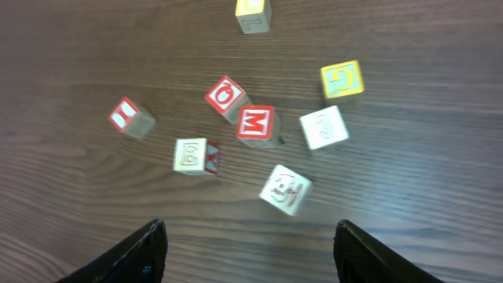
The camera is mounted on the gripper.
Before the grasp: does the yellow-faced cube at 341,75 fit within a 6 centimeters grip aperture? Return a boolean. Answer: true
Before the grasp: does the white-faced cube at 287,188 fit within a 2 centimeters grip aperture? Return a boolean. Answer: false
What depth does the camera see the red-faced block at 259,125 at, in centimetres? Digits only. Answer: 21.6
Depth of the white-faced cube at 287,188 from the viewer, in centimetres? Digits only. Answer: 19.4
How far does the pale block at 257,12 lie from the point of view of this shot, in centimetres? Digits only. Answer: 25.3
